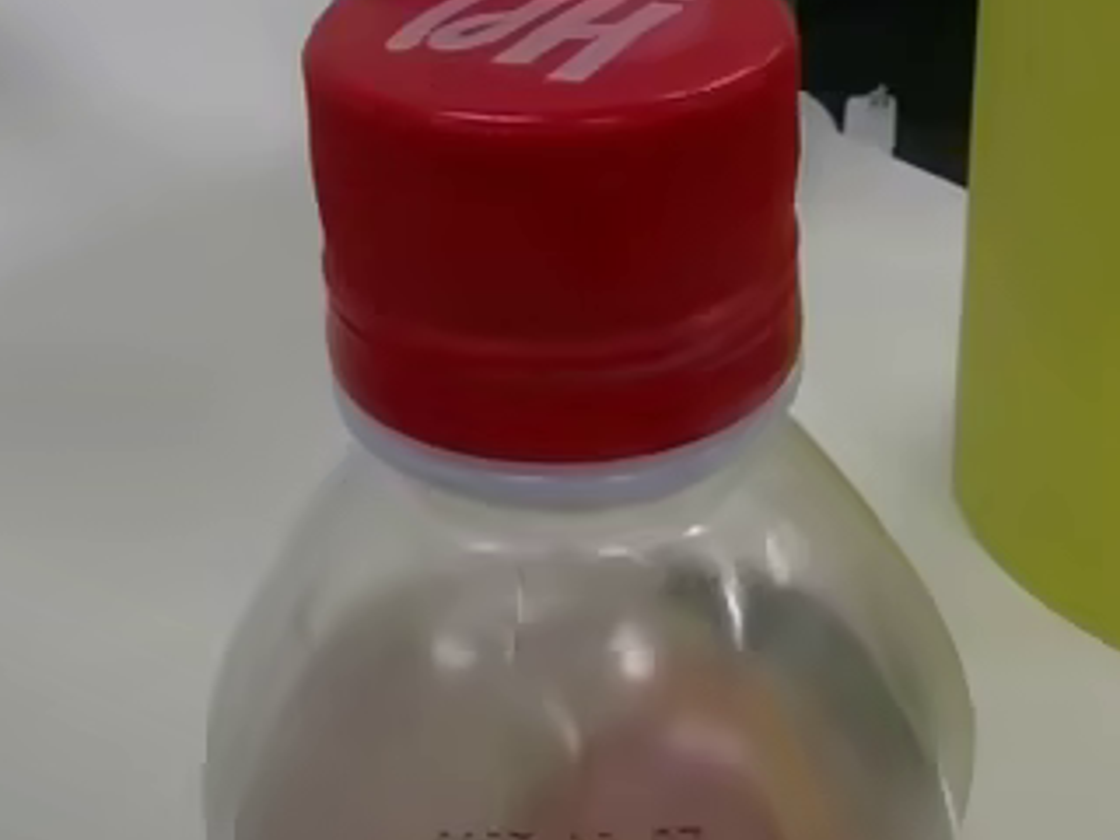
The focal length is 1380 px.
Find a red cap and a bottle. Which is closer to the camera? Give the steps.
Red cap: at (558, 194), depth ≈ 7.6 cm
Bottle: at (586, 824), depth ≈ 9.7 cm
Depths: 7.6 < 9.7
Closer: red cap
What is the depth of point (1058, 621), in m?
0.352
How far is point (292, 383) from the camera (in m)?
0.444
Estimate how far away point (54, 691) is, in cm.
34.0
